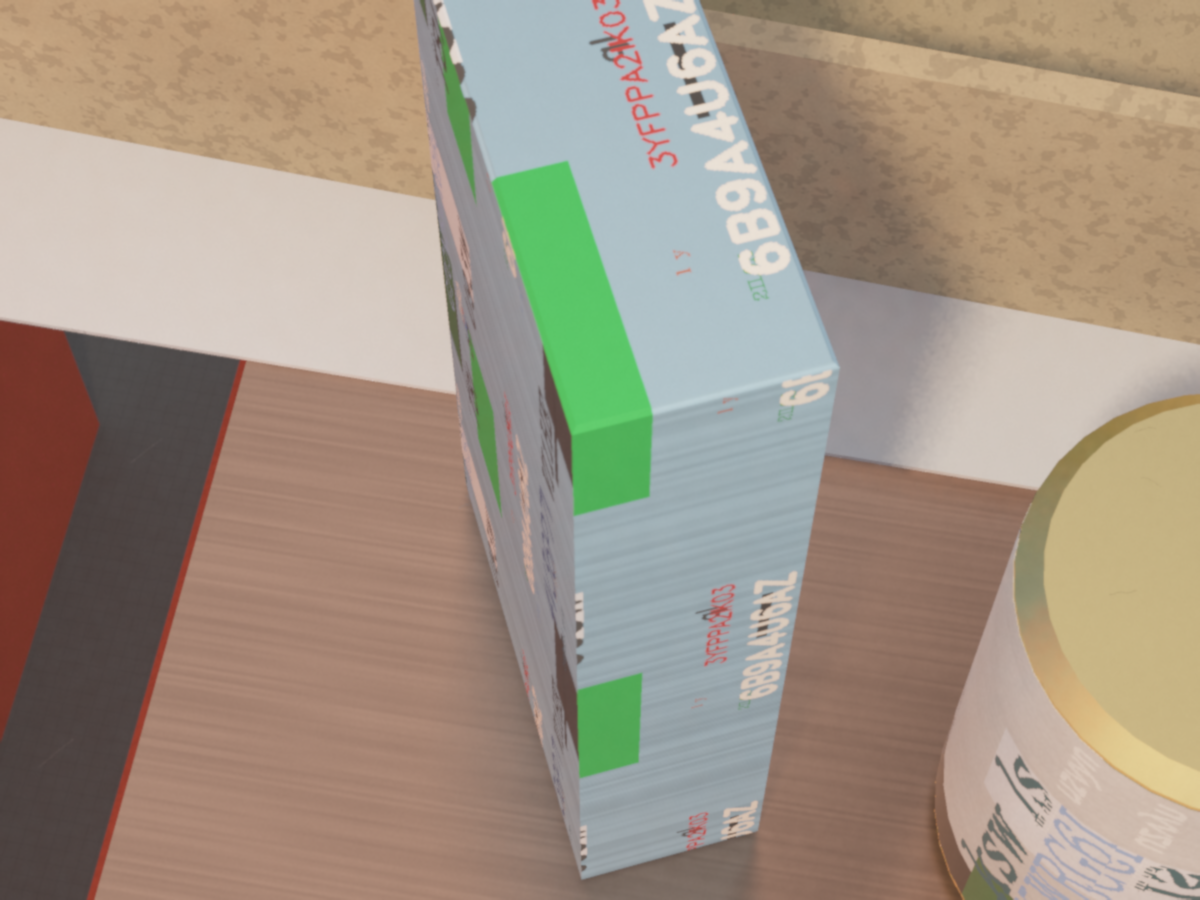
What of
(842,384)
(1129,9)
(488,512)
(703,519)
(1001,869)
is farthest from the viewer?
(1129,9)

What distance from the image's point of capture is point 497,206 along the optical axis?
0.323 meters

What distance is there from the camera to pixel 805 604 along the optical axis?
1.621ft

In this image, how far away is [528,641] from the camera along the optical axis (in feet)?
1.474

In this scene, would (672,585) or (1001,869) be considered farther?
(1001,869)

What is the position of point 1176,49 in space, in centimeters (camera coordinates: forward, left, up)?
(55.5, -13.3, 9.3)

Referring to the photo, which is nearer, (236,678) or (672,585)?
(672,585)

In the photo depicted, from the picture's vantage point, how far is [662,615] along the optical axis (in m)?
0.364

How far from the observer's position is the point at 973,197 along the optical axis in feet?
1.616

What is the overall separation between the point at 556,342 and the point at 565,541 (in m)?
0.043

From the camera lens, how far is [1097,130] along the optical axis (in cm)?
46.4

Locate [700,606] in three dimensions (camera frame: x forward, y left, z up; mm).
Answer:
(365, -15, -24)

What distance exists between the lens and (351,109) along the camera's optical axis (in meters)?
0.515

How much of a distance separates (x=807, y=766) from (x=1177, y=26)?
0.203 metres

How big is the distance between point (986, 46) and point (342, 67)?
0.503ft

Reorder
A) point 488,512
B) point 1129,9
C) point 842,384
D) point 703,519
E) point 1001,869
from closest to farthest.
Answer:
point 703,519
point 1001,869
point 488,512
point 842,384
point 1129,9

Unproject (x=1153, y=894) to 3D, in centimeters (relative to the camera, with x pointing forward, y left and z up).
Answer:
(39.8, -9.2, -7.4)

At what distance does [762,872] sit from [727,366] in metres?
0.184

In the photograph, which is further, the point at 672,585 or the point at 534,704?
the point at 534,704

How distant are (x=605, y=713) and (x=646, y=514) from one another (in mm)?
70

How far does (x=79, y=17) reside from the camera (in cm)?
50.7

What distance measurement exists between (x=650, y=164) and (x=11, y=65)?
0.251m

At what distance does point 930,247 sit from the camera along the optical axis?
0.512 m
